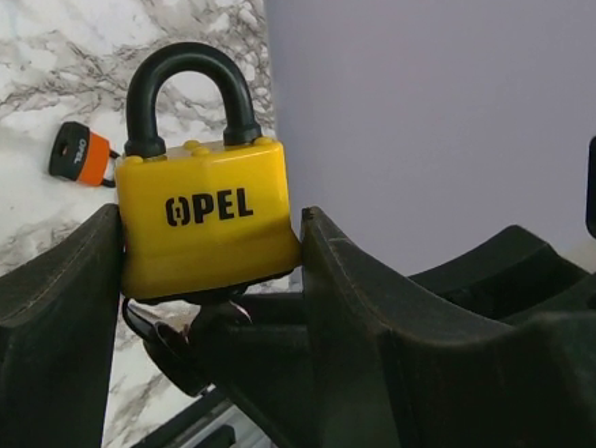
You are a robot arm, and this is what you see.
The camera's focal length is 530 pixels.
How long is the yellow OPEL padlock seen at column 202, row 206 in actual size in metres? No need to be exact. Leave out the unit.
0.06

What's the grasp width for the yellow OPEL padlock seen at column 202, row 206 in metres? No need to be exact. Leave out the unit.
0.04

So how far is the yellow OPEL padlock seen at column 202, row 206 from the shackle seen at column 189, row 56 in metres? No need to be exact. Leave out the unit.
0.04

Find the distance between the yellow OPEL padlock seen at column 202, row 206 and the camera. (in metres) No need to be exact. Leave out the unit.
0.13

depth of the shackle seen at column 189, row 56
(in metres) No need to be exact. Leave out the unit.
0.14

